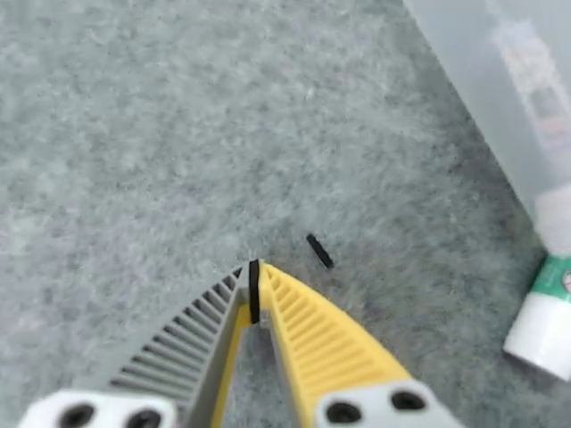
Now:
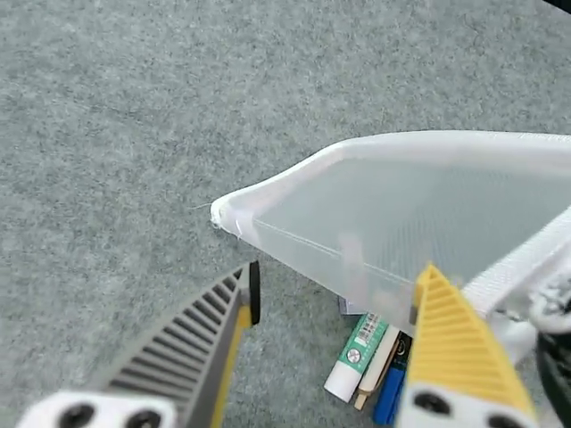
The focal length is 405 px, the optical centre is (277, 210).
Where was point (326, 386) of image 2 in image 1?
[507, 347]
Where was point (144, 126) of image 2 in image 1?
out of view
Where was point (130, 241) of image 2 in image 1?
[38, 130]
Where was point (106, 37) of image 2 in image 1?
out of view
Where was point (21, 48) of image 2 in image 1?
out of view
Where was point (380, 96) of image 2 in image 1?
out of view
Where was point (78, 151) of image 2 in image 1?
out of view
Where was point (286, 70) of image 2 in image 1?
out of view
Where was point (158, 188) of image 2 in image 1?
[71, 13]
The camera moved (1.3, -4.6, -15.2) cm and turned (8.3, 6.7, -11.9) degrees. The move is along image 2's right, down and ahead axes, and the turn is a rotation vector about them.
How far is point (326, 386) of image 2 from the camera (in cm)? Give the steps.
In image 1: (507, 347)
Lens distortion: small
Corrected for the turn = (507, 347) rotated by (-8.3, -6.7, 11.9) degrees = (423, 448)
Shift in x = 423 - 326 = 97 px
Pixels from centre = 423 - 277 = 146 px
Depth = (focal length · move right - pixels from centre · move ahead) / shift = (405 · 1.3 - 146 · (-15.2)) / 97 = (526.5 - (-2219.2)) / 97 = 2745.7 / 97 = 28.3 cm
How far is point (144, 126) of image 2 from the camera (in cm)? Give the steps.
In image 1: out of view, so can't triangulate
Depth ≈ 29.8 cm
